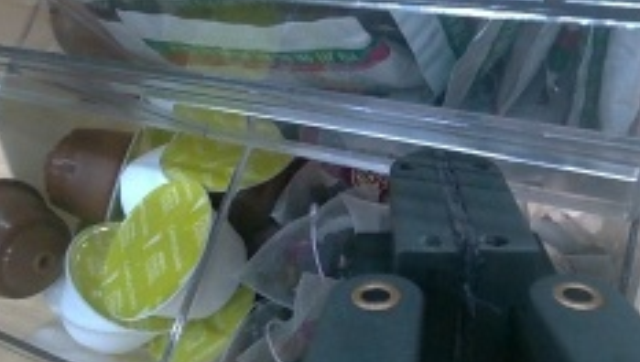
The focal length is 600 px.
Of the two, the tea bags at (309, 248) and point (608, 4), the farther is the tea bags at (309, 248).
The scene depth at the coffee capsules at (138, 248) is 22.5 cm.
Between the tea bags at (309, 248) and point (443, 42), the distance is 10.7 cm.
